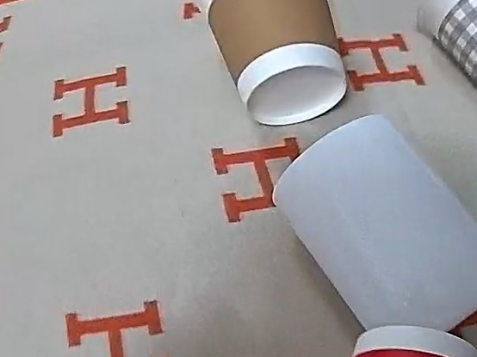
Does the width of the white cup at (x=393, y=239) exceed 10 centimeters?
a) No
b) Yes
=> a) No
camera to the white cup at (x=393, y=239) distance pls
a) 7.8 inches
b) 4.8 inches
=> a) 7.8 inches
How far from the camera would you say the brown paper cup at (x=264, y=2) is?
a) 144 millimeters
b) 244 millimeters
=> b) 244 millimeters
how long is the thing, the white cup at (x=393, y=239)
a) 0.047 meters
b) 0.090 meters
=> b) 0.090 meters
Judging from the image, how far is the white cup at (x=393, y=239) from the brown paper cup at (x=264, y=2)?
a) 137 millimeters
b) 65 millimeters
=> a) 137 millimeters
